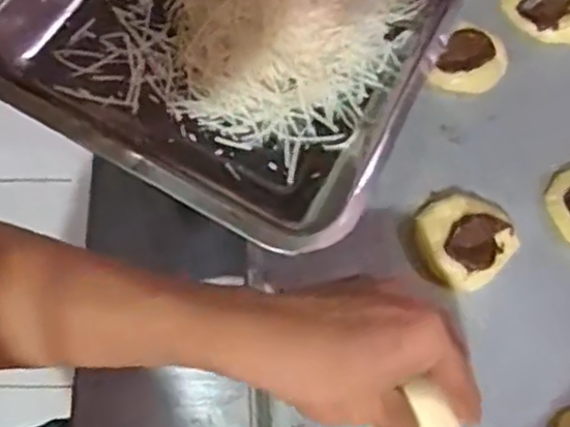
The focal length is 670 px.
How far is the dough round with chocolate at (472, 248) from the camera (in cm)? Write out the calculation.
Edges: (426, 201), (498, 274)
Actual span ~ 6.2 cm
Apparent span = sqrt((498 - 426)**2 + (274 - 201)**2) = 103 px
Depth = focal length * actual span / apparent span = 670 * 6.2 / 103 = 40.3 cm
